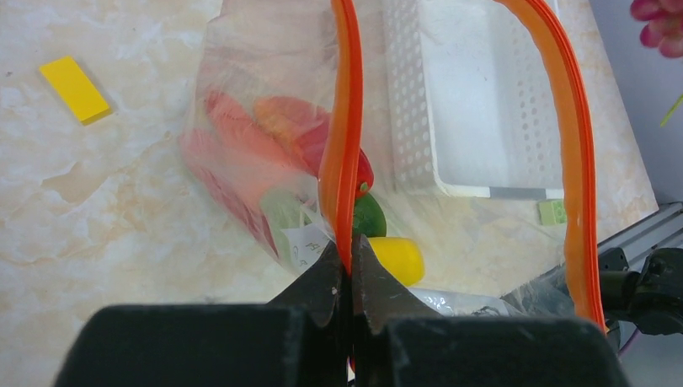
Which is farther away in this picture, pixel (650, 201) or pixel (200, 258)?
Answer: Pixel (650, 201)
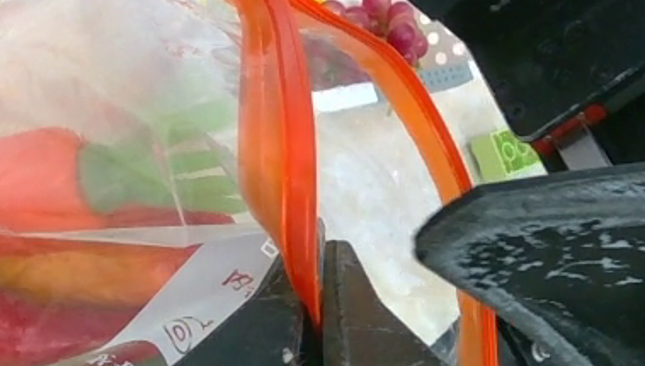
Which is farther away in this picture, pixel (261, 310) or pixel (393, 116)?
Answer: Pixel (393, 116)
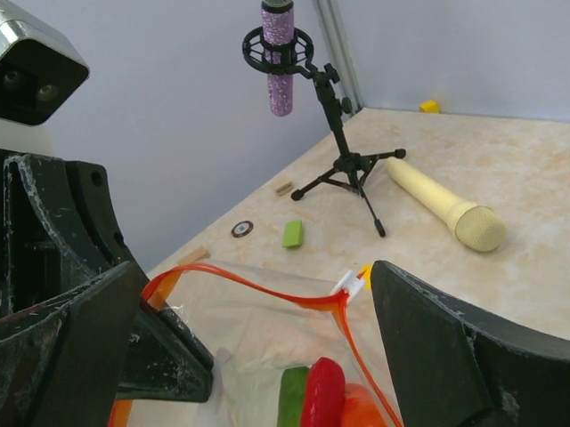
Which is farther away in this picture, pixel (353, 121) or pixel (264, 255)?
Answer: Pixel (353, 121)
